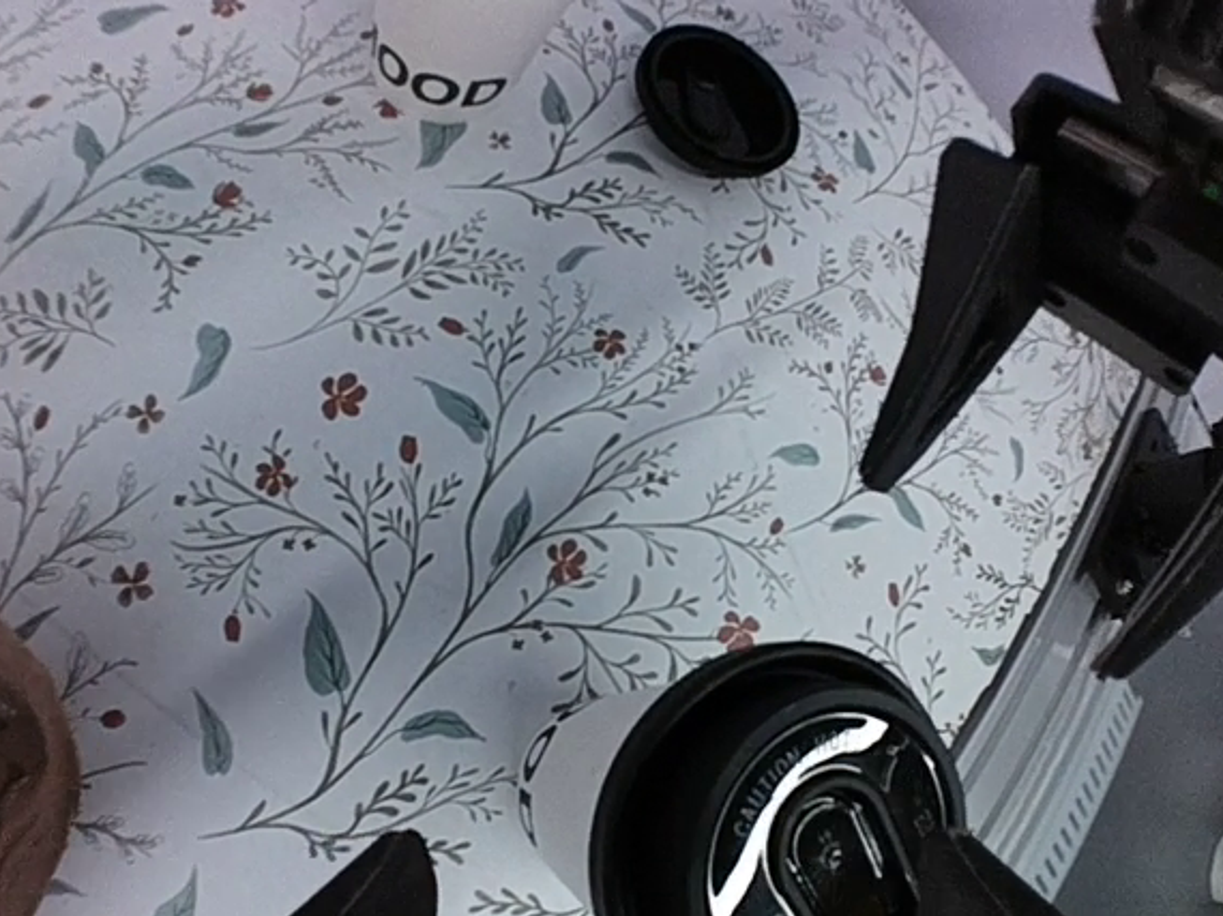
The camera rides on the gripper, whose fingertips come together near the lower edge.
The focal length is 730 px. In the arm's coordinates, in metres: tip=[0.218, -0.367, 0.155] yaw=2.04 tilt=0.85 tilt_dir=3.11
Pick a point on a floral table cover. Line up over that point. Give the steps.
Floral table cover: at (415, 438)
Where the gripper would land: (588, 835)
Offset right in the picture ≈ -0.022 m
Offset up in the picture ≈ 0.110 m
Picture right, in the arm's axes = (cos(yaw), sin(yaw)) = (cos(2.04), sin(2.04)) = (-0.452, 0.892)
Picture up, in the arm's axes = (-sin(yaw), cos(yaw)) = (-0.892, -0.452)
Move = offset right × picture right + offset up × picture up = -0.022 × (-0.452, 0.892) + 0.110 × (-0.892, -0.452) = (-0.088, -0.069) m
Target = tip + move = (0.218, -0.367) + (-0.088, -0.069) = (0.130, -0.436) m
Distance to move = √((-0.088)² + (-0.069)²) = 0.112 m
Already lined up (within 0.02 m)? 0.112 ≥ 0.02, so no
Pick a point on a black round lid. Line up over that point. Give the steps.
Black round lid: at (719, 108)
Where the gripper would land: (588, 835)
Offset right in the picture ≈ 0.097 m
Offset up in the picture ≈ 0.308 m
Picture right, in the arm's axes = (cos(yaw), sin(yaw)) = (cos(2.04), sin(2.04)) = (-0.452, 0.892)
Picture up, in the arm's axes = (-sin(yaw), cos(yaw)) = (-0.892, -0.452)
Move = offset right × picture right + offset up × picture up = 0.097 × (-0.452, 0.892) + 0.308 × (-0.892, -0.452) = (-0.319, -0.053) m
Target = tip + move = (0.218, -0.367) + (-0.319, -0.053) = (-0.101, -0.420) m
Distance to move = √((-0.319)² + (-0.053)²) = 0.323 m
Already lined up (within 0.02 m)? 0.323 ≥ 0.02, so no
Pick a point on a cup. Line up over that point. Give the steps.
Cup: at (449, 54)
Where the gripper would land: (588, 835)
Offset right in the picture ≈ -0.041 m
Offset up in the picture ≈ 0.243 m
Picture right, in the arm's axes = (cos(yaw), sin(yaw)) = (cos(2.04), sin(2.04)) = (-0.452, 0.892)
Picture up, in the arm's axes = (-sin(yaw), cos(yaw)) = (-0.892, -0.452)
Move = offset right × picture right + offset up × picture up = -0.041 × (-0.452, 0.892) + 0.243 × (-0.892, -0.452) = (-0.198, -0.146) m
Target = tip + move = (0.218, -0.367) + (-0.198, -0.146) = (0.020, -0.513) m
Distance to move = √((-0.198)² + (-0.146)²) = 0.246 m
Already lined up (within 0.02 m)? 0.246 ≥ 0.02, so no
